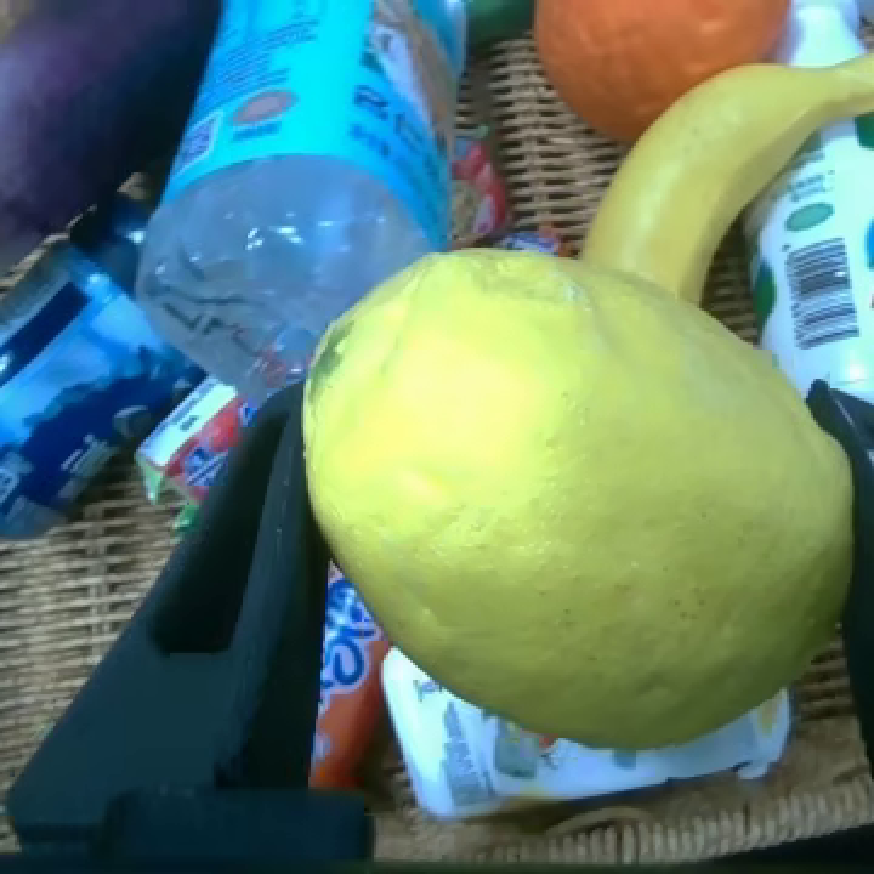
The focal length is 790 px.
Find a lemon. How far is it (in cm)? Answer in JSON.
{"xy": [581, 496], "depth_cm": 8.4}
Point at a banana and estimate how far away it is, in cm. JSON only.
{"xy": [717, 146], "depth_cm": 21.0}
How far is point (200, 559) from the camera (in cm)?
8.9
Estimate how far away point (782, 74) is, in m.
0.210
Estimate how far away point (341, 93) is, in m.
0.169
